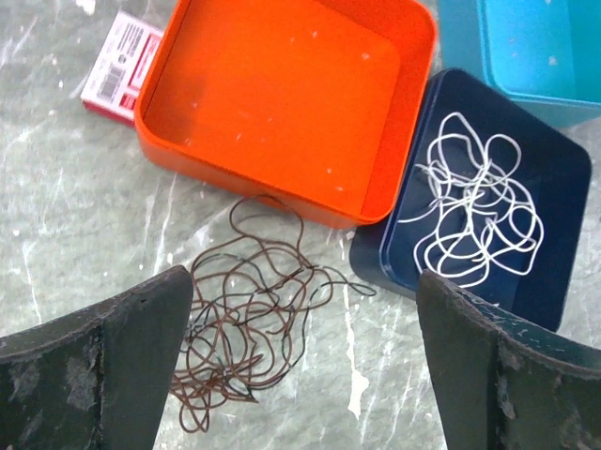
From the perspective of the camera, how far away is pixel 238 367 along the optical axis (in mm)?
305

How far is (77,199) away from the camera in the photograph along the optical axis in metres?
0.281

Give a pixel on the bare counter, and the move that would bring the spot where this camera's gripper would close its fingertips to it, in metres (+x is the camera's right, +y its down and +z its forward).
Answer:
(16,187), offset (-0.186, -0.043, 0.121)

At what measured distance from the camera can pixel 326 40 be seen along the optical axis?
0.348 m

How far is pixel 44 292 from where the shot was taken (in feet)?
0.887

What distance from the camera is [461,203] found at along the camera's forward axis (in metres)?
0.365

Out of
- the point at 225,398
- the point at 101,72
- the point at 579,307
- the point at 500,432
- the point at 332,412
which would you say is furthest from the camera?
the point at 579,307

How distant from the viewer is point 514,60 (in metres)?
0.418

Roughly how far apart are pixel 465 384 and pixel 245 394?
0.237 m

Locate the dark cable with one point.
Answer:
[246,328]

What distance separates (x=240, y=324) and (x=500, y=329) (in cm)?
24.4

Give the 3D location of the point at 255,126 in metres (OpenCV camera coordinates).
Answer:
(-0.035, -0.078, 0.323)

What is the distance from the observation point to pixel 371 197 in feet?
1.081

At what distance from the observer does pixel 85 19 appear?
293 millimetres

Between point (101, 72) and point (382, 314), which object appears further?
point (382, 314)

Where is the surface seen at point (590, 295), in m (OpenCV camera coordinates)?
(0.319, 0.078, 0.428)

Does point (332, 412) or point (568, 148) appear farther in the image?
point (568, 148)

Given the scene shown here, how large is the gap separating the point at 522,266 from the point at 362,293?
177mm

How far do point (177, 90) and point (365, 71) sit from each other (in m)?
0.163

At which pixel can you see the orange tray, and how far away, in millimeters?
(278, 95), 331 millimeters
